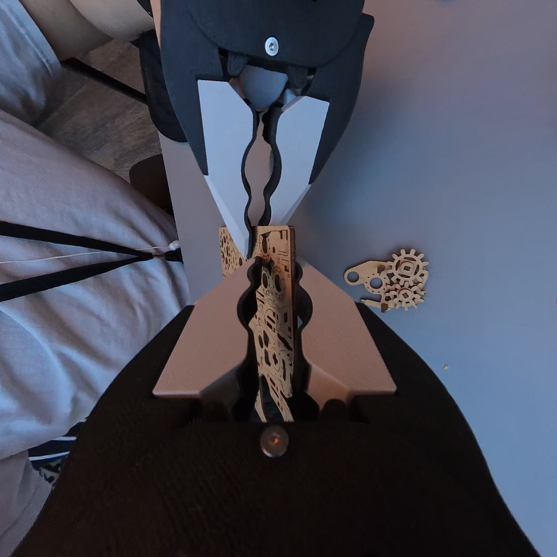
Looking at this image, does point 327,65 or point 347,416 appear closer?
point 347,416

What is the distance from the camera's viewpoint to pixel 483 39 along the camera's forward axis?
0.14 metres

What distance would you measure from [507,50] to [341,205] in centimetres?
12.9

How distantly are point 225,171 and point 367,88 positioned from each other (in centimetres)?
14.0

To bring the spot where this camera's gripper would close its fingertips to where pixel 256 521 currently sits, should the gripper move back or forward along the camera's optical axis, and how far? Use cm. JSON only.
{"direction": "back", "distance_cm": 11.3}

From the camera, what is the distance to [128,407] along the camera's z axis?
2.37 inches

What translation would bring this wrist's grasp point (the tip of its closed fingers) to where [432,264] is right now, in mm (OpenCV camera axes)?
(123, 2, 30)

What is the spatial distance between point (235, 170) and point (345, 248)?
12.3 centimetres

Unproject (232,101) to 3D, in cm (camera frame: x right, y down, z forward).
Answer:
(-2.2, -8.3, 10.9)

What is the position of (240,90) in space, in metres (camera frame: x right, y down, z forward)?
(-0.021, -0.103, 0.128)

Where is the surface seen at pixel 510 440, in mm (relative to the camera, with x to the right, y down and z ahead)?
(182, 127, 184)

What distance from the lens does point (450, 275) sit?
0.18 metres

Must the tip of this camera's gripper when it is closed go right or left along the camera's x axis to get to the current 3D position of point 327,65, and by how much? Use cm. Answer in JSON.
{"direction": "right", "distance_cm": 2.4}

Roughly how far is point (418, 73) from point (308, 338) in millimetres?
203

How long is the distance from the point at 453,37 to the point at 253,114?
0.15 m

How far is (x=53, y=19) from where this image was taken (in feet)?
0.77

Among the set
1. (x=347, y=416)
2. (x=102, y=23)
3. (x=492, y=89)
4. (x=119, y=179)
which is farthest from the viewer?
(x=119, y=179)

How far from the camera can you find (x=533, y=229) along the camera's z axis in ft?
0.50

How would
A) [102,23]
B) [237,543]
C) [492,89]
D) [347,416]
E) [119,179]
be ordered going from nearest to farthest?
1. [237,543]
2. [347,416]
3. [492,89]
4. [102,23]
5. [119,179]

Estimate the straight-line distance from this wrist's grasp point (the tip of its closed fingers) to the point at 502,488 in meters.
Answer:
0.27

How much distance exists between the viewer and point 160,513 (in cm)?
4.1

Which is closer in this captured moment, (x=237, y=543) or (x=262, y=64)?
(x=237, y=543)

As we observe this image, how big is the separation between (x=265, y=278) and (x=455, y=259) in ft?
0.47

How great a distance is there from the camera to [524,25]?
0.14 m

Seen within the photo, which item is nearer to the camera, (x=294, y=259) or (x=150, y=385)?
(x=150, y=385)

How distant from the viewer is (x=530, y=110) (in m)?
0.14

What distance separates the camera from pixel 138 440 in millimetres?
54
